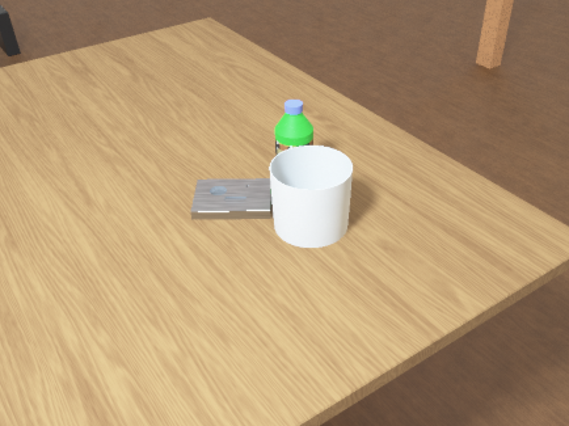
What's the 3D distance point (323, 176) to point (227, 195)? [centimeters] 17
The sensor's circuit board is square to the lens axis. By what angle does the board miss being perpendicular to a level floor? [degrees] 37
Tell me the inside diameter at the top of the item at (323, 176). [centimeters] 13
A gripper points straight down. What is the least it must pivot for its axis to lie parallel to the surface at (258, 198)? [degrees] 90
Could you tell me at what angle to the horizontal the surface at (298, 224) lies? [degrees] 88
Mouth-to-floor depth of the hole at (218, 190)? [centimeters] 1
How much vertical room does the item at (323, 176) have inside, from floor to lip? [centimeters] 11
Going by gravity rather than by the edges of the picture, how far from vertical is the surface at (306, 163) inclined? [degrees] 1
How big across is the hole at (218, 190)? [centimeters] 3
